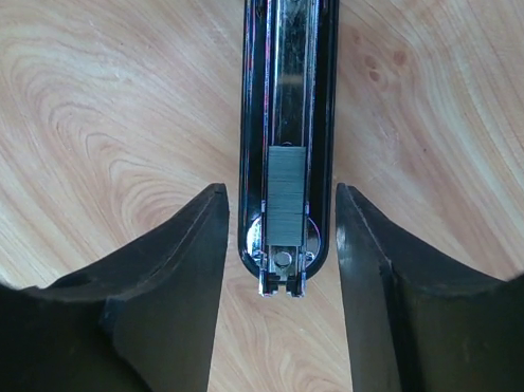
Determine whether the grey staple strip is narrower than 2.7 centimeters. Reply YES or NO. YES
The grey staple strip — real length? 3.4 centimeters
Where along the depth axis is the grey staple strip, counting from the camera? 15.3 centimeters
